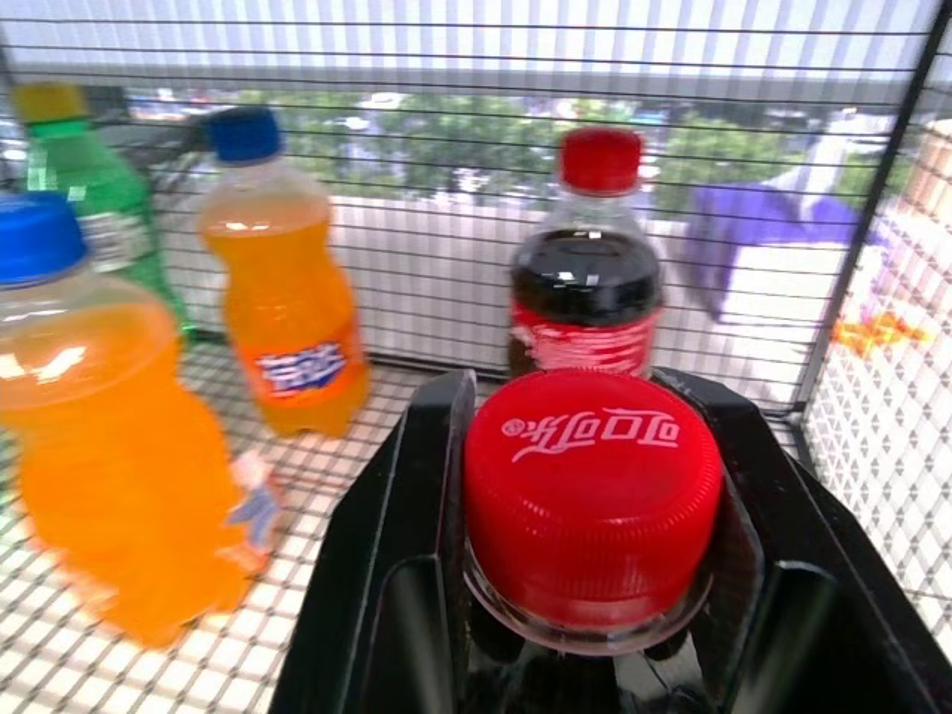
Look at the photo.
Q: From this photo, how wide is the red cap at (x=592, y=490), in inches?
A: 1.1 in wide.
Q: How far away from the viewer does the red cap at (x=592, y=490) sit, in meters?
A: It's 0.064 m away.
